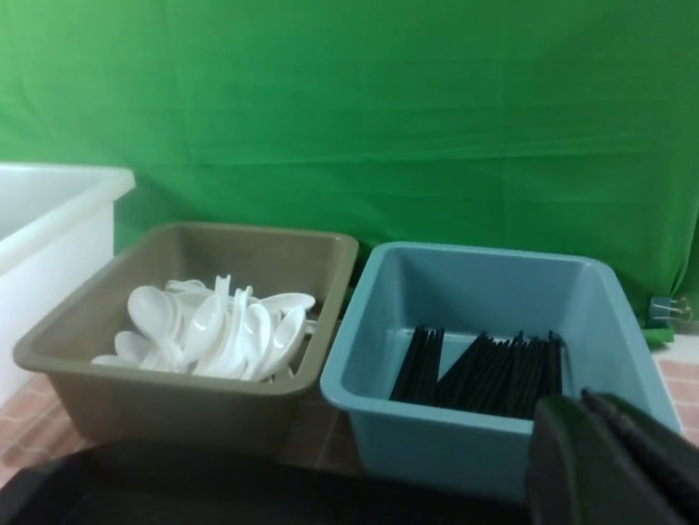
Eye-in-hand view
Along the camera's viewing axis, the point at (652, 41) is 0.542 m out.
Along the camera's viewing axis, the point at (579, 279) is 0.635 m out.
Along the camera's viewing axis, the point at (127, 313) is 0.621 m out.
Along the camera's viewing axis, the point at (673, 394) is 0.615 m out.
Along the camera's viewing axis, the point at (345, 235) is 0.673 m out.
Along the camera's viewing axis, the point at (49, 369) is 0.464 m out.
